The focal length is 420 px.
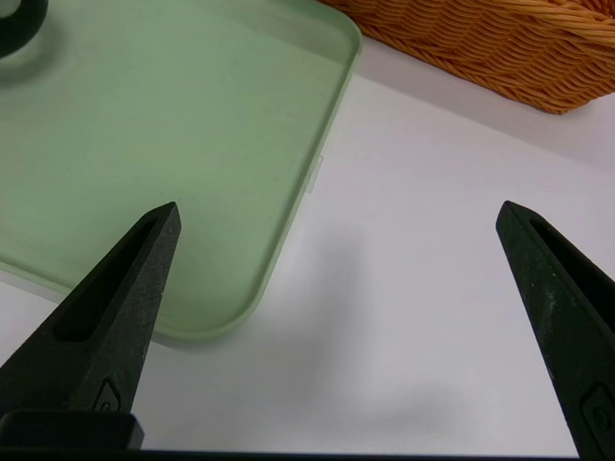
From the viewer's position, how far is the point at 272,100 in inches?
11.07

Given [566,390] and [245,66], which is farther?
[245,66]

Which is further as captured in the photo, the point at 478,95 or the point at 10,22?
the point at 478,95

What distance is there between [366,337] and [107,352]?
0.17 metres

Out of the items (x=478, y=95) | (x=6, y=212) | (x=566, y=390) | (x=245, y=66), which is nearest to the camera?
(x=566, y=390)

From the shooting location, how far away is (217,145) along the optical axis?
0.26 metres

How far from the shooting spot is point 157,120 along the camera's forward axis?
0.26 meters

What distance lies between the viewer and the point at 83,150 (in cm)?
23.6

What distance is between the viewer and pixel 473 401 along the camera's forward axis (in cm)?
21.5

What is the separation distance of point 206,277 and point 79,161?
0.10 metres

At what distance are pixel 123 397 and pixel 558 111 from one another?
367mm

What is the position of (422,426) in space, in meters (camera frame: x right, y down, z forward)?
(0.057, 0.097, 0.204)

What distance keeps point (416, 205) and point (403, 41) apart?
14.3 centimetres

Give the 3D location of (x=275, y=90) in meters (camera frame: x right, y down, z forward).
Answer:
(-0.022, -0.096, 0.286)

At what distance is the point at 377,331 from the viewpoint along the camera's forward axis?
0.22m

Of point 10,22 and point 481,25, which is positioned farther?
point 481,25

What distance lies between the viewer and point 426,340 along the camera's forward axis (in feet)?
0.74

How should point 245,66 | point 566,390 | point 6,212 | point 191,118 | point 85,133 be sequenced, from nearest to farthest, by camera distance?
point 566,390
point 6,212
point 85,133
point 191,118
point 245,66

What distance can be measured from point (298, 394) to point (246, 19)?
0.875 ft

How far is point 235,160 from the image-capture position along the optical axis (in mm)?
254

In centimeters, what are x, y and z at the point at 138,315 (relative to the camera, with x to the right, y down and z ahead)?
(-3.5, 1.8, 8.6)

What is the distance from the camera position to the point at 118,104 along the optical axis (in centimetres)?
25.5

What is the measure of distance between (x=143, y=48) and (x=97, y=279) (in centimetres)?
24.7
